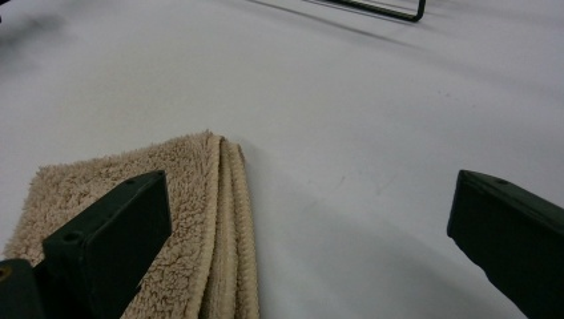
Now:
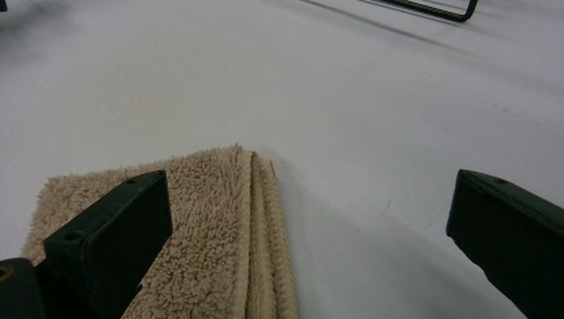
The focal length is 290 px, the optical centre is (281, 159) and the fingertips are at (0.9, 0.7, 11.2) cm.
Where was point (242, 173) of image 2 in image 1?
[211, 154]
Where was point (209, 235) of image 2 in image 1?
[181, 208]
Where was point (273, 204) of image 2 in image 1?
[239, 181]
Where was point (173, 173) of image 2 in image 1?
[151, 158]
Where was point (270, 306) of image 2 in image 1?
[232, 265]
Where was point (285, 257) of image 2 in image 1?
[248, 225]
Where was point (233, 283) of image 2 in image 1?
[200, 247]
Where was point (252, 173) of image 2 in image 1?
[220, 154]
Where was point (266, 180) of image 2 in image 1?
[234, 160]
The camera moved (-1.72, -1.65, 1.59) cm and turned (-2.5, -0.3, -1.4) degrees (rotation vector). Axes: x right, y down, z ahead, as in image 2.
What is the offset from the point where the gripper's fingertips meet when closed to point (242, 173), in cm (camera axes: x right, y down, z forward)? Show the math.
Match in image 1: (211, 154)
Lens distortion: small
Corrected for the turn = (211, 154) rotated by (2.5, 0.3, 1.4) degrees = (213, 140)
Shift in y = 140 − 173 = -33 px
Pixels from centre = 140 − 159 = -19 px
Depth = (focal length × move down − pixels from centre × move ahead) ÷ shift = (290 × (-1.65) − (-19) × 1.59) ÷ (-33) = (-478.5 − (-30.21)) ÷ (-33) = -448.29 ÷ (-33) = 13.6 cm
Right of the camera = (x − centre x) × depth ÷ focal length = (242 − 281) × 13.6 ÷ 290 = -1.8 cm
Down from the camera = (y − centre y) × depth ÷ focal length = (173 − 159) × 13.6 ÷ 290 = 0.7 cm
From the fingertips = (right, down, depth) − fingertips = (-1.8, 0.7, 13.6) − (0.9, 0.7, 11.2) = (-2.7, 0.0, 2.4) cm
Between the fingers? no
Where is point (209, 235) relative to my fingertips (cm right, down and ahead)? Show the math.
Match in image 1: (181, 208)
Lens distortion: small
Corrected for the turn = (181, 208) rotated by (2.5, 0.3, 1.4) degrees = (182, 193)
Shift in y = 193 − 235 = -42 px
Pixels from centre = 193 − 159 = 34 px
Depth = (focal length × move down − pixels from centre × move ahead) ÷ shift = (290 × (-1.65) − 34 × 1.59) ÷ (-42) = (-478.5 − 54.06) ÷ (-42) = -532.56 ÷ (-42) = 12.7 cm
Right of the camera = (x − centre x) × depth ÷ focal length = (209 − 281) × 12.7 ÷ 290 = -3.2 cm
Down from the camera = (y − centre y) × depth ÷ focal length = (235 − 159) × 12.7 ÷ 290 = 3.3 cm
From the fingertips = (right, down, depth) − fingertips = (-3.2, 3.3, 12.7) − (0.9, 0.7, 11.2) = (-4.1, 2.6, 1.5) cm
Between the fingers? no
